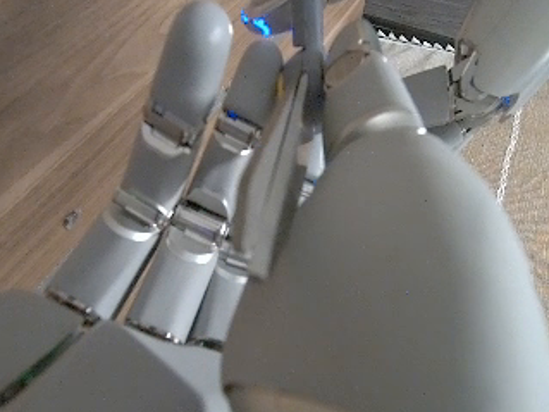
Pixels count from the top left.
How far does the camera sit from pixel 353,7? ~34.4in
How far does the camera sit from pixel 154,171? ~4.4in
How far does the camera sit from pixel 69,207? ~11.6in
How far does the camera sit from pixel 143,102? ~13.4in
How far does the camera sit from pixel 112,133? ~12.5in
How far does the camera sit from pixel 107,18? ~11.2in
